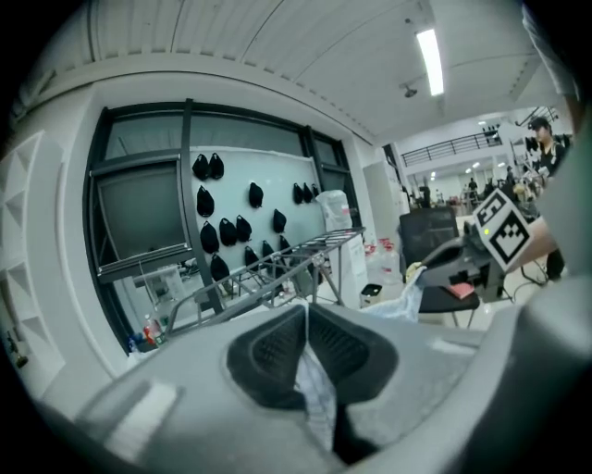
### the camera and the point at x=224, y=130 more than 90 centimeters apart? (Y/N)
Y.

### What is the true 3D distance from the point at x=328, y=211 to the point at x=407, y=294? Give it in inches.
Estimated: 49.5 inches.

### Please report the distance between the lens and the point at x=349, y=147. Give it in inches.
Roughly 96.5 inches from the viewpoint.

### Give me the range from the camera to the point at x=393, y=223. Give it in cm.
Approximately 215.3 centimeters.

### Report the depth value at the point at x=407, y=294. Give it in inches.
7.2 inches.

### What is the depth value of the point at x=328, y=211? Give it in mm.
The camera is 1396 millimeters from the point at x=328, y=211.

